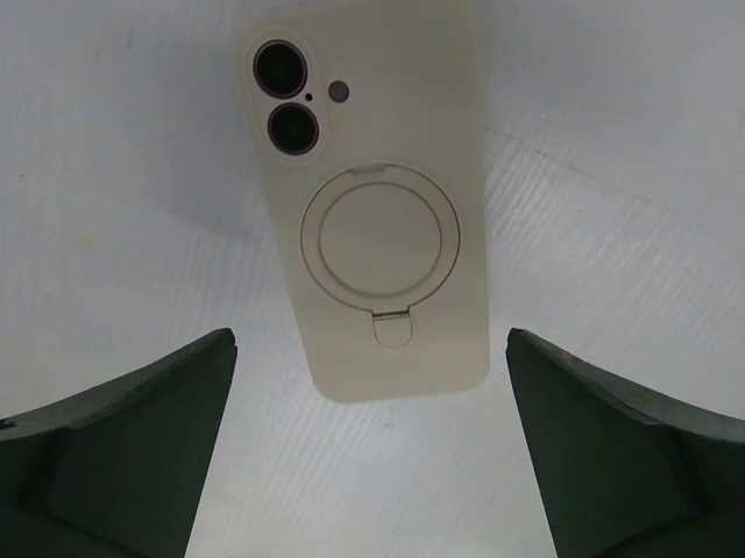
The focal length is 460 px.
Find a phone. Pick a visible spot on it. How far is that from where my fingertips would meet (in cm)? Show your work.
Where the fingertips would meet: pixel (370, 339), depth ≈ 14.9 cm
Phone: pixel (363, 92), depth ≈ 14.5 cm
Ahead = object depth - fingertip depth = 14.5 - 14.9 = -0.4 cm
Right of the fingertips ≈ -0.2 cm
Down from the fingertips ≈ -7.9 cm
Total distance = sqrt(ahead^2 + right^2 + down^2) = sqrt((-0.4)^2 + (-0.2)^2 + (-7.9)^2) = 7.9 cm
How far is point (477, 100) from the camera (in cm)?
14.9
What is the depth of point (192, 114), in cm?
15.4
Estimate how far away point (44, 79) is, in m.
0.15
